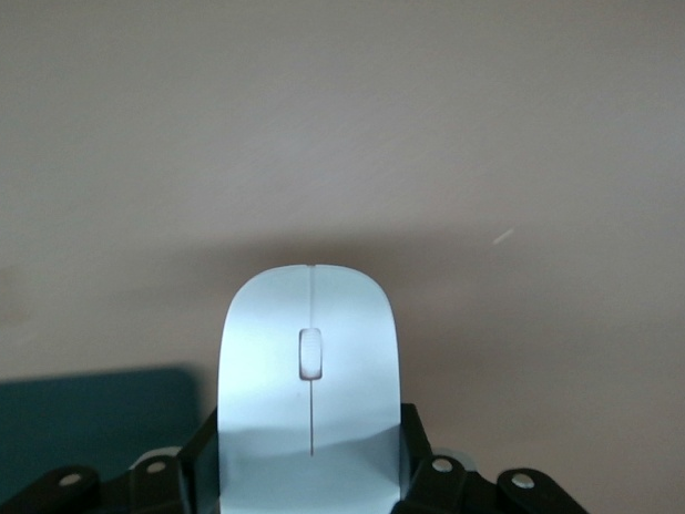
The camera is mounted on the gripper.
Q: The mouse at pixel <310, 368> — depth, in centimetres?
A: Around 13.9 cm.
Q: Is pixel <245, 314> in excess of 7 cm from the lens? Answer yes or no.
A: Yes
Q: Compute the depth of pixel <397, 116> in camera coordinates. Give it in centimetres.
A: 22.0 cm or so.
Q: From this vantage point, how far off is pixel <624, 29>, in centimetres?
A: Roughly 22.2 cm.
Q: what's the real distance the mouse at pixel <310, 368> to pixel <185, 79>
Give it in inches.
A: Approximately 6.2 in.
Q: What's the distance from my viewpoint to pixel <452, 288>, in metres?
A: Pixel <452, 288> sits about 0.233 m away.
